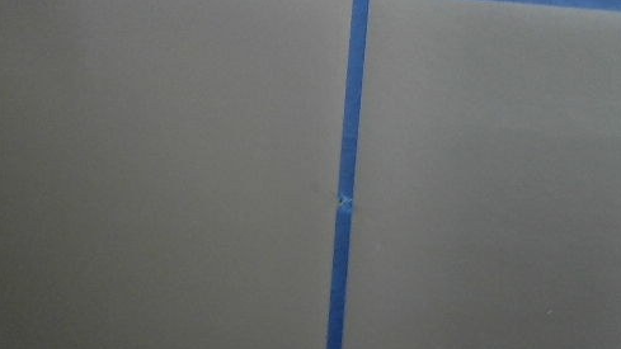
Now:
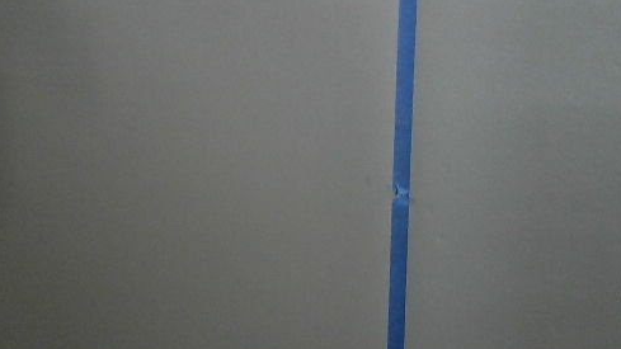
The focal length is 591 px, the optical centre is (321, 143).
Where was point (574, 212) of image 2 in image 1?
[505, 227]
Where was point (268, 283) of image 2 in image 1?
[216, 280]
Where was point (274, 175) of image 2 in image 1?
[227, 179]
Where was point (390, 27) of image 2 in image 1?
[342, 46]
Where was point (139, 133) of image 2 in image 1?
[101, 133]
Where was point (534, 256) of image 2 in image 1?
[465, 267]
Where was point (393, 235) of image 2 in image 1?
[335, 240]
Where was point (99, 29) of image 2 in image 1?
[69, 33]
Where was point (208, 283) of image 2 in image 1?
[159, 277]
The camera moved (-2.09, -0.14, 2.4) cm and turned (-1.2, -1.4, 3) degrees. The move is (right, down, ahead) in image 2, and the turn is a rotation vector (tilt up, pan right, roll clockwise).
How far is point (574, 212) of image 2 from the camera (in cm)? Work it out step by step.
In image 1: (505, 227)
Lens distortion: small
With the camera's turn undone = (505, 227) rotated by (1.2, 1.4, -3) degrees = (524, 205)
Parallax in x = 524 - 574 = -50 px
Pixels from centre = 524 - 321 = 203 px
Depth = (focal length * move right - pixels from centre * move ahead) / parallax = (591 * (-2.09) - 203 * 2.4) / (-50) = (-1235.19 - 487.2) / (-50) = -1722.39 / (-50) = 34.4 cm
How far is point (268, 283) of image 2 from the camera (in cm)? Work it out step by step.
In image 1: (216, 280)
Lens distortion: small
With the camera's turn undone = (216, 280) rotated by (1.2, 1.4, -3) degrees = (238, 271)
Parallax in x = 238 - 268 = -30 px
Pixels from centre = 238 - 321 = -83 px
Depth = (focal length * move right - pixels from centre * move ahead) / parallax = (591 * (-2.09) - (-83) * 2.4) / (-30) = (-1235.19 - (-199.2)) / (-30) = -1035.99 / (-30) = 34.5 cm
